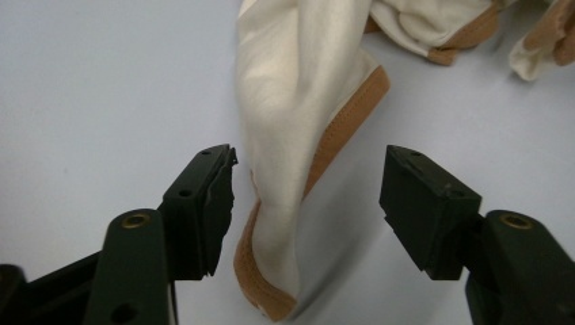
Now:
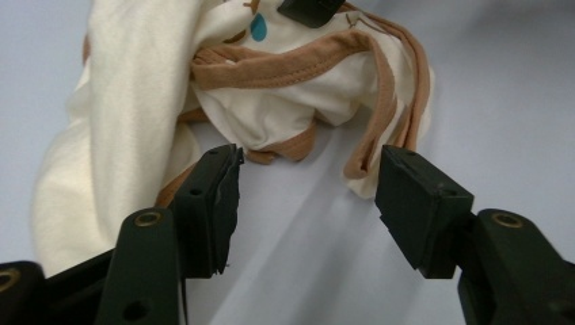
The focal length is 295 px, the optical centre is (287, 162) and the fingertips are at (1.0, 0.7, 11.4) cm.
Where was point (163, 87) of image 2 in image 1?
out of view
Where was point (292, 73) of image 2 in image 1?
out of view
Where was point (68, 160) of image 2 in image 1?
[262, 56]
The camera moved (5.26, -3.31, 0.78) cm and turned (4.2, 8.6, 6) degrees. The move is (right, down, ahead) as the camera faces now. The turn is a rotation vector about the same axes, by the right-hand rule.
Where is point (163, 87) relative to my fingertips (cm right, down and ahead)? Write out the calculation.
Match in image 1: out of view, so can't triangulate
Estimated depth ≈ 11.3 cm
Right of the camera = (x − centre x) × depth / focal length = (163 − 287) × 11.3 / 295 = -4.7 cm
Down from the camera = (y − centre y) × depth / focal length = (87 − 162) × 11.3 / 295 = -2.9 cm
From the fingertips = (right, down, depth) − fingertips = (-4.7, -2.9, 11.3) − (1.0, 0.7, 11.4) = (-5.7, -3.6, -0.1) cm
Is that point where the fingertips would close? no
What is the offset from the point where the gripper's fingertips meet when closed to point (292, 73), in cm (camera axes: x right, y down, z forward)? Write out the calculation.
Match in image 1: out of view, so can't triangulate
Estimated depth ≈ 12.7 cm
Right of the camera = (x − centre x) × depth / focal length = (292 − 287) × 12.7 / 295 = 0.2 cm
Down from the camera = (y − centre y) × depth / focal length = (73 − 162) × 12.7 / 295 = -3.8 cm
From the fingertips = (right, down, depth) − fingertips = (0.2, -3.8, 12.7) − (1.0, 0.7, 11.4) = (-0.8, -4.5, 1.3) cm
Is that point where the fingertips would close? no
